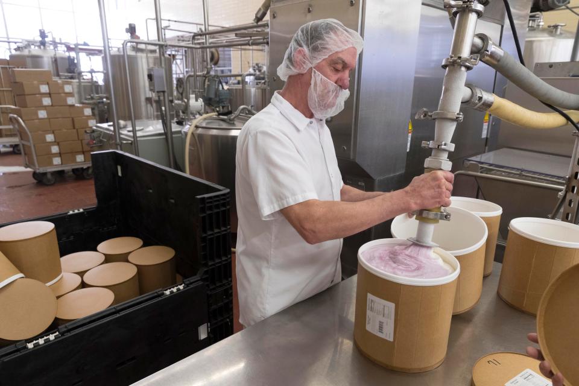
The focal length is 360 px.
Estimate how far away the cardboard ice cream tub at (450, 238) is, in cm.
89.4
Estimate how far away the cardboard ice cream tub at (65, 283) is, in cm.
138.9
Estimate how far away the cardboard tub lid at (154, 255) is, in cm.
154.6
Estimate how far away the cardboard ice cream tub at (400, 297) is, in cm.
65.4
